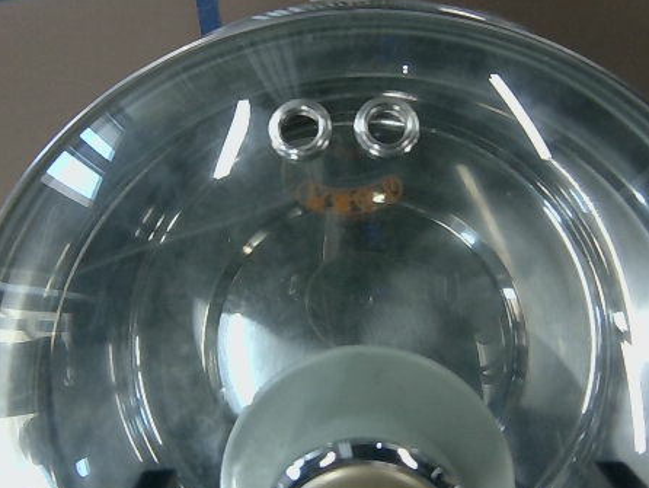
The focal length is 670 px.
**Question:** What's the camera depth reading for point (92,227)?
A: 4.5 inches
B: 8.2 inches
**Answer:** B

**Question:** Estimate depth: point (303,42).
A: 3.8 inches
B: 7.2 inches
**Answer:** B

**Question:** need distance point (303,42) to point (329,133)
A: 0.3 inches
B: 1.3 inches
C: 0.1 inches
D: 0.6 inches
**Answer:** B

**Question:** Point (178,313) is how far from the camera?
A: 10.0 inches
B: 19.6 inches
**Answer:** A

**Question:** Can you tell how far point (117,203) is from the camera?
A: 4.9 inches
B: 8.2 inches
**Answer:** B

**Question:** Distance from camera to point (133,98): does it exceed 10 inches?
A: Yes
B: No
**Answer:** B

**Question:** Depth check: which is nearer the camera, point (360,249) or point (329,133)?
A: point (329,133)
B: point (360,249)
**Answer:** A

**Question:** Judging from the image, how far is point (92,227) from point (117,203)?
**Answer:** 0.4 inches

